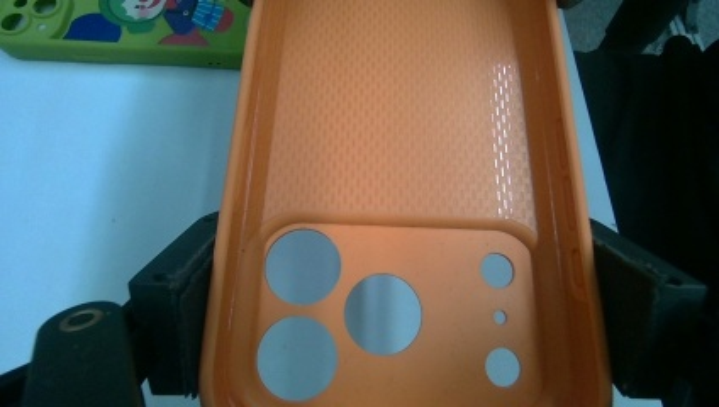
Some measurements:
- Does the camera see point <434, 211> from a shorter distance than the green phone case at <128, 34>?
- Yes
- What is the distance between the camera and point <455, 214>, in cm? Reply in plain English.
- The camera sees point <455, 214> at a depth of 8.9 centimetres.
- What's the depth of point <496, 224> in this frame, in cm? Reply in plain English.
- In camera coordinates, point <496, 224> has a depth of 9.0 centimetres.
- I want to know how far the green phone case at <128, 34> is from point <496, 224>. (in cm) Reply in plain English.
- Taking depth into account, the green phone case at <128, 34> and point <496, 224> are 21.9 centimetres apart.
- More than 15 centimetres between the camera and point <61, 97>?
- Yes
